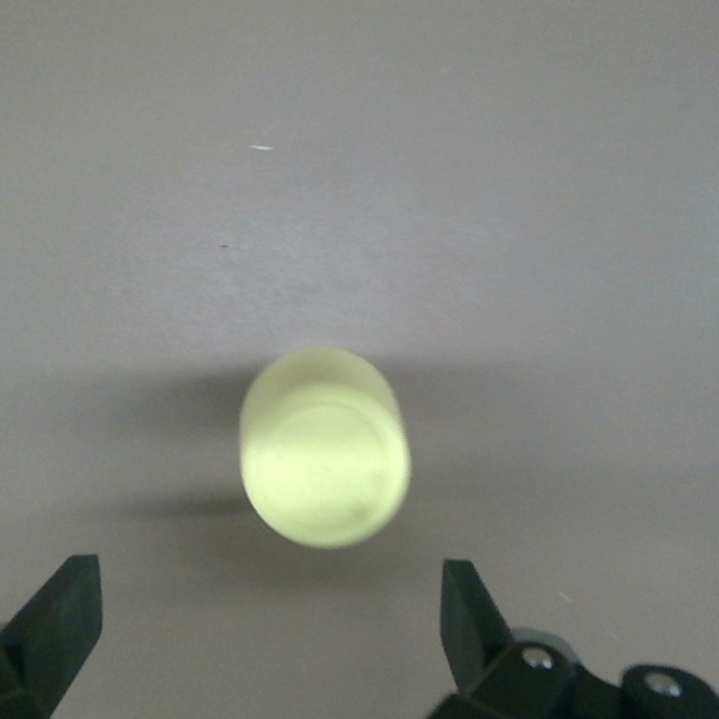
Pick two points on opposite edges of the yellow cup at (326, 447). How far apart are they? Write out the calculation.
True span ≈ 5.7 cm
Opposite edges: (241, 464), (403, 432)
Apparent span = √((403 − 241)² + (464 − 432)²) = 165 px
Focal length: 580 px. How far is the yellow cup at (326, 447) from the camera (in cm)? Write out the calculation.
Distance = focal length × true span / apparent span = 580 × 5.7 / 165 = 20.0 cm
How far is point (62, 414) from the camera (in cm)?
27.7
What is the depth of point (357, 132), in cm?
27.2
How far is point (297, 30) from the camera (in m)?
0.269
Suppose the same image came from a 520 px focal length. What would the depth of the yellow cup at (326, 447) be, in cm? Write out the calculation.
Distance = focal length × true span / apparent span = 520 × 5.7 / 165 = 18.0 cm
